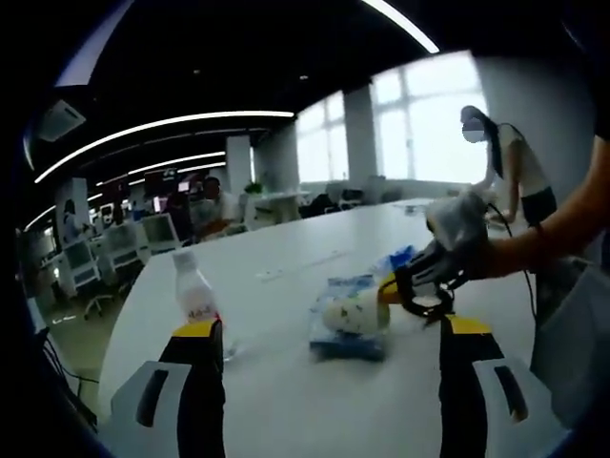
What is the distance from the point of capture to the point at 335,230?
924mm

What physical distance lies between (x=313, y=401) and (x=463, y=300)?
338 millimetres

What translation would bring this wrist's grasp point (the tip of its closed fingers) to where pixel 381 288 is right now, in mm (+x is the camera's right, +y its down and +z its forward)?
(79, 22, 137)

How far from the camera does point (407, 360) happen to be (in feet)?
0.74

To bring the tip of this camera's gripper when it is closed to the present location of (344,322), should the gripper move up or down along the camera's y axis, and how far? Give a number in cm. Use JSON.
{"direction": "down", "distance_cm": 6.6}

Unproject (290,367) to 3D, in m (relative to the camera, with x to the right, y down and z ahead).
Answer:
(-0.049, 0.185, 0.237)

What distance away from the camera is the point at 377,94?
8.316 feet

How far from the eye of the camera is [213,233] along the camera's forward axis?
6.687 feet

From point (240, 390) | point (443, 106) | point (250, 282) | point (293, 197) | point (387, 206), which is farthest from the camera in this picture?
point (293, 197)

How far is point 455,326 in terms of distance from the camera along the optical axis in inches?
3.34

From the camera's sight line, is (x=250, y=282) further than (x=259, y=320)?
Yes

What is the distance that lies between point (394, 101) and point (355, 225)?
2.49m

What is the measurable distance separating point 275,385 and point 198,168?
618.1 centimetres

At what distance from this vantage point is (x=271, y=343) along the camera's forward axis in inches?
11.28

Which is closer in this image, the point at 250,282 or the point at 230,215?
the point at 250,282

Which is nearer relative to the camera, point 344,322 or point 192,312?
point 192,312

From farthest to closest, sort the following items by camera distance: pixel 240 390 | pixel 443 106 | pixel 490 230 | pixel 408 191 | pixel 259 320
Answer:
pixel 408 191, pixel 443 106, pixel 490 230, pixel 259 320, pixel 240 390

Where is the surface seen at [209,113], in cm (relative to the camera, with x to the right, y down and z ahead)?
(-220.5, -231.3, 285.7)

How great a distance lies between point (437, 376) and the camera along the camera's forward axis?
18.6 centimetres

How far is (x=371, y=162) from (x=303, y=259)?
277.6cm

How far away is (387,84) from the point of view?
233.7 cm

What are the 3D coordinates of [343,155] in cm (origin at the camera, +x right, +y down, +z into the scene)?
(33.2, -145.6, 348.3)

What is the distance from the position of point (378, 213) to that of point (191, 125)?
5014mm

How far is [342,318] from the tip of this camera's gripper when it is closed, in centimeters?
14.7

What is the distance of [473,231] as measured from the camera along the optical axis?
18.3 cm

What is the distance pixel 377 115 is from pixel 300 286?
10.069ft

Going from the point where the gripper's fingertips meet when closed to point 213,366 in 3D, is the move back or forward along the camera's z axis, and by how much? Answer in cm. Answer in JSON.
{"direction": "back", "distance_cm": 6.3}
